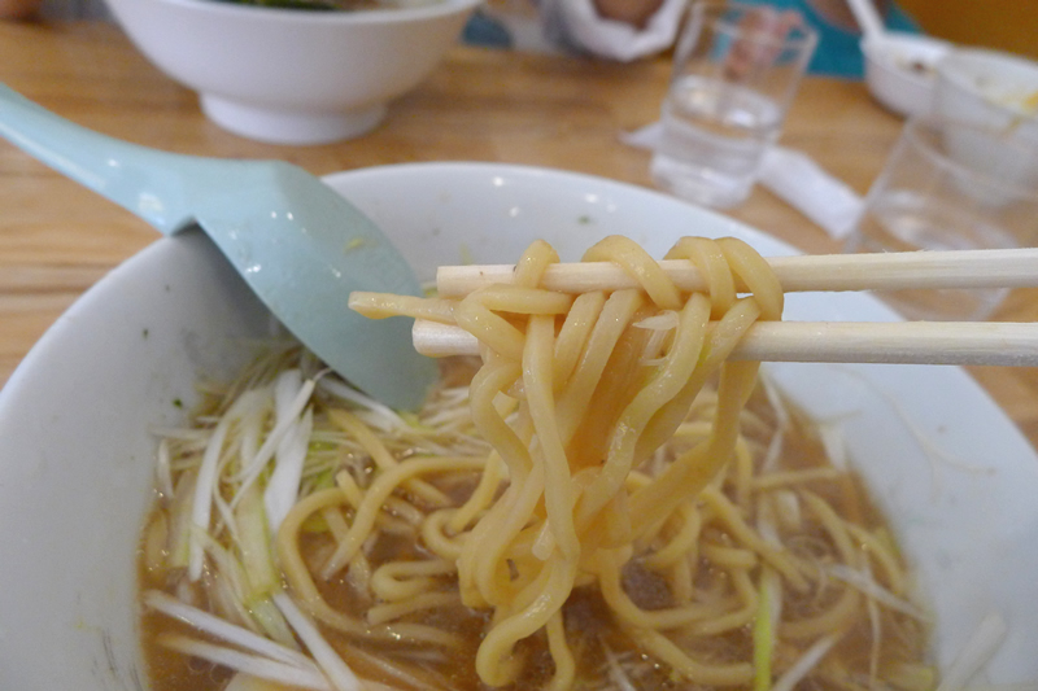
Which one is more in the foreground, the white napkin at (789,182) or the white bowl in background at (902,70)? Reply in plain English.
It's the white napkin.
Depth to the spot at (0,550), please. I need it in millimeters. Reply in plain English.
Around 229 mm.
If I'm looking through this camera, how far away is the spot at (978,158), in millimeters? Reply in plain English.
It's about 437 mm away.
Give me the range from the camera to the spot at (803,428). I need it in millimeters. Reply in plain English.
358 mm from the camera.
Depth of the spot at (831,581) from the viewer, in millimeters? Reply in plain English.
Its depth is about 314 mm.
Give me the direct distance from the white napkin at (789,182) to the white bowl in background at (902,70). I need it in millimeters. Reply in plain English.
Best guess: 188 mm.
